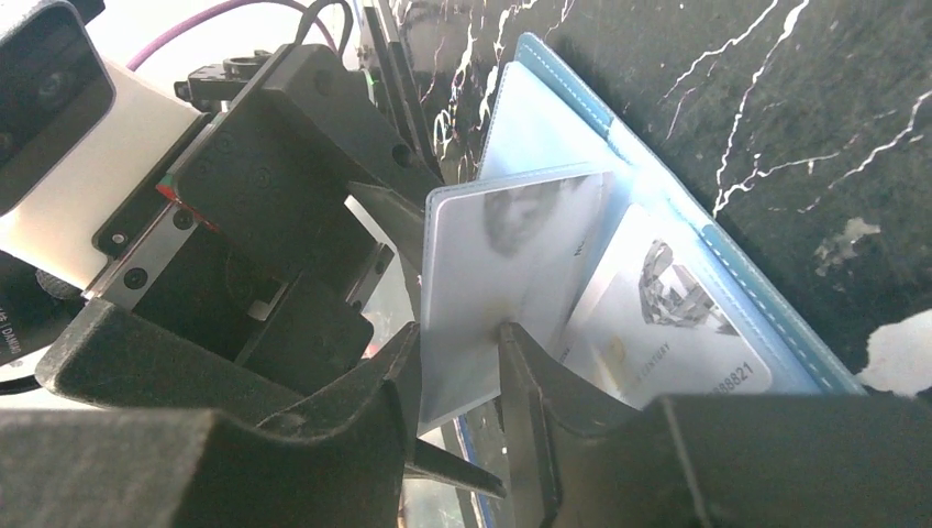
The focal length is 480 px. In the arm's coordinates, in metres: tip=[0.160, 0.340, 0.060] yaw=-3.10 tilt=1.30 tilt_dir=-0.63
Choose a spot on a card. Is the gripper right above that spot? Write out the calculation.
Card: at (655, 343)
Going straight down, the gripper lands at: (460, 329)
Offset right in the picture ~ 0.040 m
Offset up in the picture ~ 0.005 m, ignoring height (the point only appears below the landing spot because of the viewpoint)
Picture right, in the arm's axes = (cos(yaw), sin(yaw)) = (cos(-3.10), sin(-3.10)) = (-0.999, -0.042)
Picture up, in the arm's axes = (-sin(yaw), cos(yaw)) = (0.042, -0.999)
Move = offset right * picture right + offset up * picture up = 0.040 * (-0.999, -0.042) + 0.005 * (0.042, -0.999) = (-0.040, -0.007) m
Goal = tip + move = (0.160, 0.340) + (-0.040, -0.007) = (0.120, 0.333) m
Length of the move = sqrt((-0.040)**2 + (-0.007)**2) = 0.041 m
Lined up (within 0.02 m)? 0.041 >= 0.02, so no
